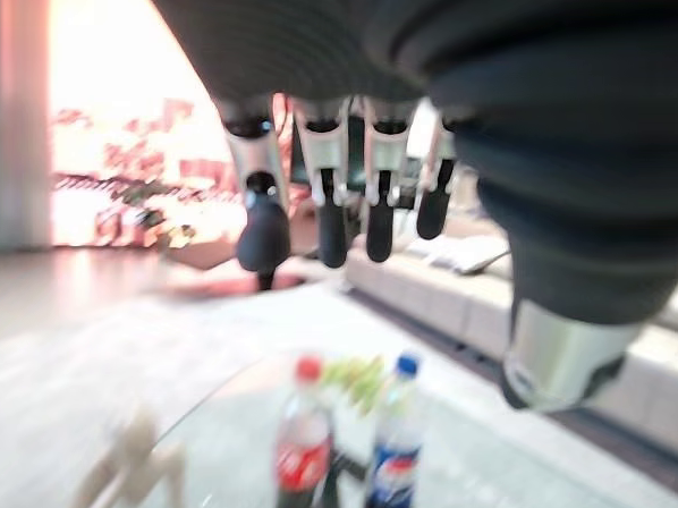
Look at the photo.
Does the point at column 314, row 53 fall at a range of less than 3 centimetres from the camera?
No

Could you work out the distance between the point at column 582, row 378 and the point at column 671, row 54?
6.7 centimetres

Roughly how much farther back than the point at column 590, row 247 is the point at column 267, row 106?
3.3 centimetres

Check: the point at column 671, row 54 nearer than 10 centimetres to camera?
Yes

